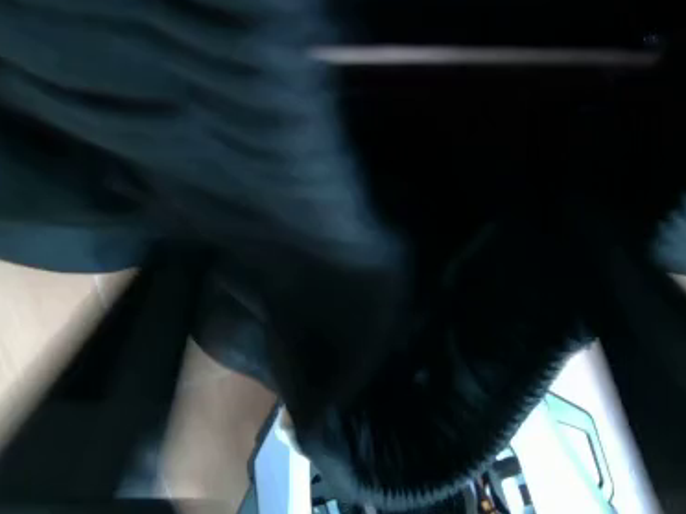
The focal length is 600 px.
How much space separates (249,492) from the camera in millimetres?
1044

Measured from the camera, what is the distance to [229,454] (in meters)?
1.203

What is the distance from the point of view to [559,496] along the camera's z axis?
923 millimetres

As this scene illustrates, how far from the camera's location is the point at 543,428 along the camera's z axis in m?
0.924

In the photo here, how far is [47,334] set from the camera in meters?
1.163

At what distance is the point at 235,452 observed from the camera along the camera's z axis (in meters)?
1.204

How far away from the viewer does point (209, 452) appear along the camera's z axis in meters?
1.201

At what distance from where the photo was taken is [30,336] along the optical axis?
1.164 meters

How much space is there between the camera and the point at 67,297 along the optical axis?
1.165 metres
